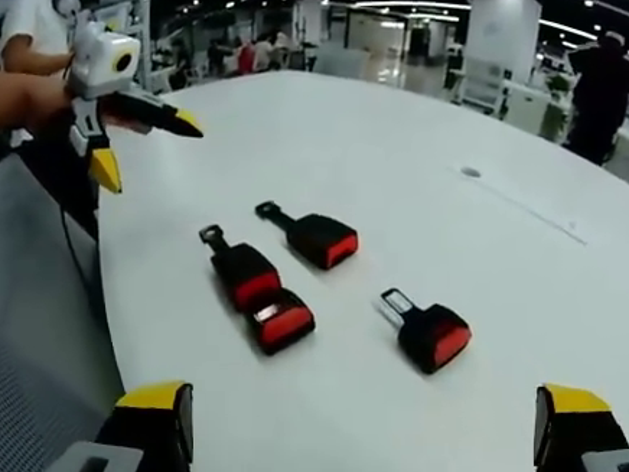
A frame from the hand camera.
- Range to the spot at pixel x=214, y=35 (metres)? Number only.
= 5.28
- please estimate depth for the spot at pixel x=537, y=254
Answer in metres. Number only.
= 0.33
- If you stretched a string from the spot at pixel x=232, y=39 straight to the spot at pixel x=235, y=84, how long would it be (metres)? Number only.
= 5.52
- How far off is the spot at pixel x=509, y=152 from the spot at pixel x=352, y=65 (metres)? Number only.
= 1.17
- Measure the spot at pixel x=537, y=254 to the spot at pixel x=214, y=35, straight line. Answer in metres. Number only.
= 7.03
- From the camera, how far is the spot at pixel x=352, y=65 (metres)? Number only.
= 1.51
